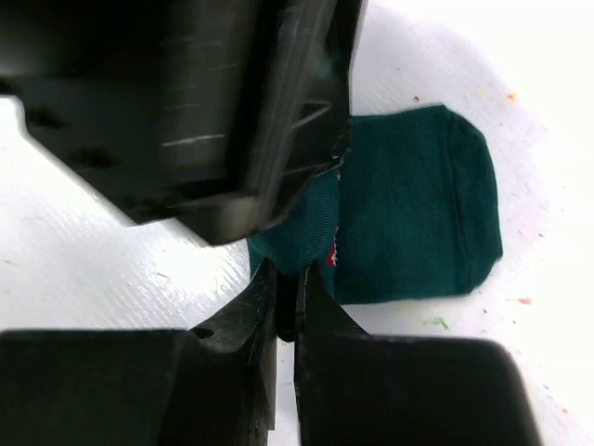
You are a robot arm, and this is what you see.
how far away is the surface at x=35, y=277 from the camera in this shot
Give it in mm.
177 mm
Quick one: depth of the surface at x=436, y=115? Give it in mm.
164 mm
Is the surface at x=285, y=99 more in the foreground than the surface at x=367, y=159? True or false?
true
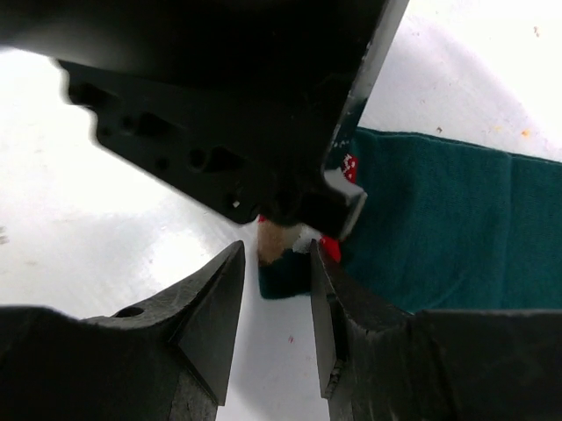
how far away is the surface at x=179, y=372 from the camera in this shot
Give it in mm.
69 mm
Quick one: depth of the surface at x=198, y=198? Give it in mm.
77 mm
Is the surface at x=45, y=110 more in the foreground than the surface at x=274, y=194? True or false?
false
